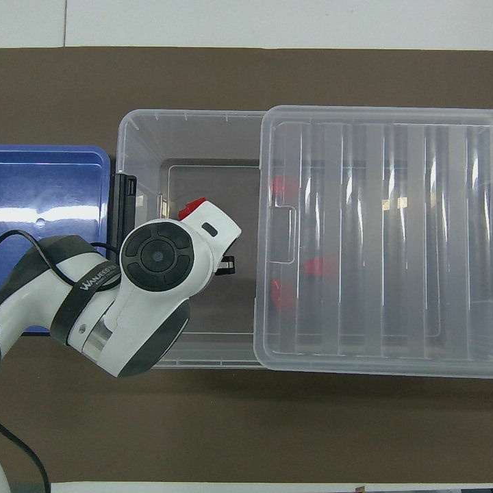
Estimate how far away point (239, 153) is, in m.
0.880
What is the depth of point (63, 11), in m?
0.913
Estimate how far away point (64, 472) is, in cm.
80.9
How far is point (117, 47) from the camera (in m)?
0.896
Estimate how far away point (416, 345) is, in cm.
66.2
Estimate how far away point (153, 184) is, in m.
0.872
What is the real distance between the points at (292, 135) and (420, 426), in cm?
54.7
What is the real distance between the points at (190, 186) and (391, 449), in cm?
59.0
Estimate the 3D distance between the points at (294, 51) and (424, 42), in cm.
25.2
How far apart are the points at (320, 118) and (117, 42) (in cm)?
45.9
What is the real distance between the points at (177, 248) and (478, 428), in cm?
67.1
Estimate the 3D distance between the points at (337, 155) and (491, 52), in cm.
45.2
